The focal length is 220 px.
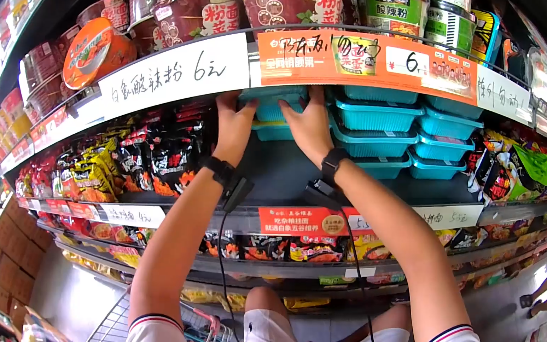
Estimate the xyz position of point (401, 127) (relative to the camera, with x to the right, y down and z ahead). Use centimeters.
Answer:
(25.4, -9.3, 37.4)

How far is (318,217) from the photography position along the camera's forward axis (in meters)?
0.41

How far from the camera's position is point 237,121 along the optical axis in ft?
1.15

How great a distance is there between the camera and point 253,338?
20.24 inches

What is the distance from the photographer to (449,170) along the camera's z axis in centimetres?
40.8

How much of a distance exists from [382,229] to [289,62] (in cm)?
27.2

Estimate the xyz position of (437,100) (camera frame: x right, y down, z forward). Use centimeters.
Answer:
(32.1, -14.9, 32.3)

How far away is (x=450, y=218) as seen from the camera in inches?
14.37

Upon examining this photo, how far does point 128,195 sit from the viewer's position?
1.727ft

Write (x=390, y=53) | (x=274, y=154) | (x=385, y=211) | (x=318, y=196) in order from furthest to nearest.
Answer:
1. (x=274, y=154)
2. (x=318, y=196)
3. (x=385, y=211)
4. (x=390, y=53)

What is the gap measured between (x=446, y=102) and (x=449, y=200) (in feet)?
0.80

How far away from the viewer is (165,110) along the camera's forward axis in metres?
0.59

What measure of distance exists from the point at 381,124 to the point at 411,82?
0.17 meters

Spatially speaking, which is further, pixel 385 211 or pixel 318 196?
pixel 318 196

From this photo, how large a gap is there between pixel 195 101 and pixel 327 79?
0.50 m

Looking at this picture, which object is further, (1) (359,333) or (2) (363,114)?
(1) (359,333)

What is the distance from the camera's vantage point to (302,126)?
1.159 feet

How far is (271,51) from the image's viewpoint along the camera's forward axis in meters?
0.22

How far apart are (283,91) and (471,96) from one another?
0.34 m

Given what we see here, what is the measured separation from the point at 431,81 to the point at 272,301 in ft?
2.39

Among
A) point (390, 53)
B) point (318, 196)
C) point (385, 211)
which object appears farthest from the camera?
point (318, 196)

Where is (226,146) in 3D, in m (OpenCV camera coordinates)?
(-0.076, -0.039, 0.345)

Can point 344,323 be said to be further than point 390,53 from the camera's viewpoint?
Yes
